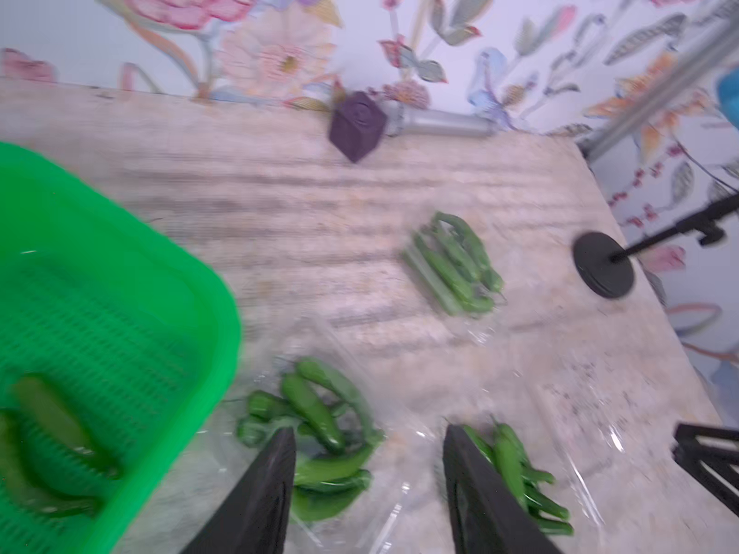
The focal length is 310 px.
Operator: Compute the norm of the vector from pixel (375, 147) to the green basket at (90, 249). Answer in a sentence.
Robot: Pixel (375, 147) and the green basket at (90, 249) sit about 34.4 cm from each other.
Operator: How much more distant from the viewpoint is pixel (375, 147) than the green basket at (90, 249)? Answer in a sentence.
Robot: The depth gap between the green basket at (90, 249) and the farther pixel (375, 147) is 18.9 cm.
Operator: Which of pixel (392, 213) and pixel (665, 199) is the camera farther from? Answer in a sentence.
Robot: Of pixel (392, 213) and pixel (665, 199), the one sitting further away is pixel (665, 199).
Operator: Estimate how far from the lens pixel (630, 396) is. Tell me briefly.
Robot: The picture puts pixel (630, 396) at a depth of 43.1 cm.
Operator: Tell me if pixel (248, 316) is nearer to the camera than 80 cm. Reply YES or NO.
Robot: YES
